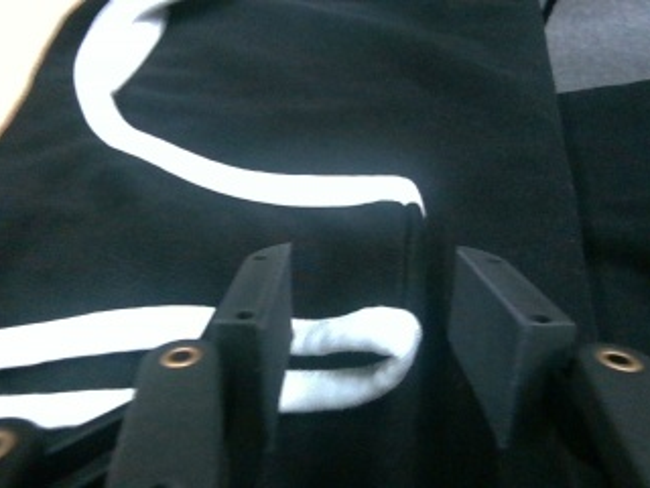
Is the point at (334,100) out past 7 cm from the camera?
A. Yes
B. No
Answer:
A
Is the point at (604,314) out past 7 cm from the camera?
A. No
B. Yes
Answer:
B
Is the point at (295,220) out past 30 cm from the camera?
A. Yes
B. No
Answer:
B
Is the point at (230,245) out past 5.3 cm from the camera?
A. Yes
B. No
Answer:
A
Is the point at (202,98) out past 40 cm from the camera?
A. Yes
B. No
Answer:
B
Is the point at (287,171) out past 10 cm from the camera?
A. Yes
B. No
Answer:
A
